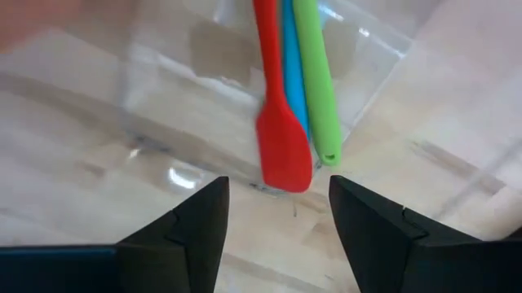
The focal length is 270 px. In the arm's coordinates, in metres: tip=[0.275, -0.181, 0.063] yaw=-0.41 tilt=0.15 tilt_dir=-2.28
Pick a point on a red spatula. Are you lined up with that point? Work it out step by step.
Red spatula: at (280, 139)
Going straight down, the gripper lands at: (281, 127)
Gap right in the image ≈ 0.001 m
Gap up in the image ≈ -0.009 m
Image right, in the arm's axes = (cos(yaw), sin(yaw)) = (cos(-0.41), sin(-0.41)) = (0.917, -0.399)
Image up, in the arm's axes = (-sin(yaw), cos(yaw)) = (0.399, 0.917)
Move = gap right × image right + gap up × image up = 0.001 × (0.917, -0.399) + (-0.009) × (0.399, 0.917) = (-0.003, -0.009) m
New position = tip + move = (0.275, -0.181) + (-0.003, -0.009) = (0.272, -0.190) m
Length of the move = √((-0.003)² + (-0.009)²) = 0.009 m
Lined up (within 0.02 m)? 0.009 < 0.02, so yes
